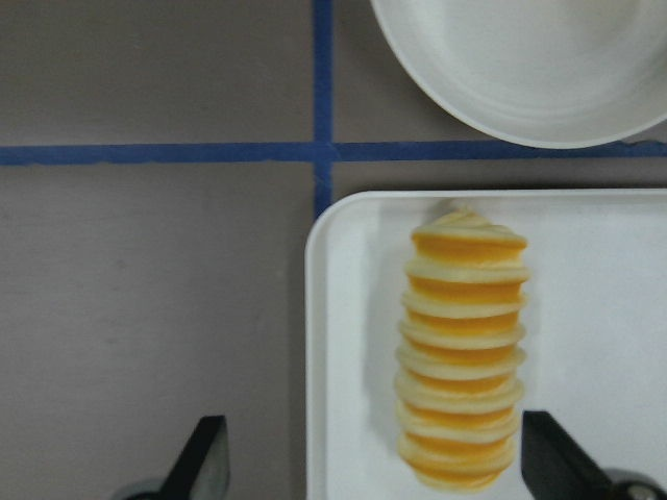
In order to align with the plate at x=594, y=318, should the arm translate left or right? Right
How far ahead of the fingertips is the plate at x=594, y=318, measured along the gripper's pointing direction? 107 mm
